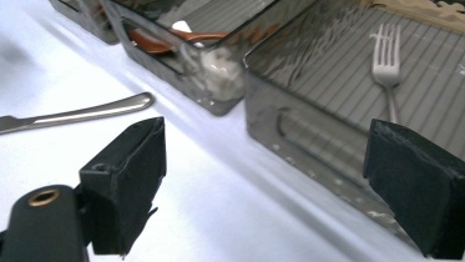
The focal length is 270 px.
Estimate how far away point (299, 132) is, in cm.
17.0
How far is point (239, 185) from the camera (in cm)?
20.0
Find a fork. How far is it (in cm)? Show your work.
Pixel: (385, 64)
Opposite edges: (373, 73), (399, 73)
Span in pixels = 399 - 373 = 26 px
Real span: about 2.4 cm
Depth = focal length * real span / span in pixels = 270 * 2.4 / 26 = 24.9 cm
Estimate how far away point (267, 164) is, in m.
0.208
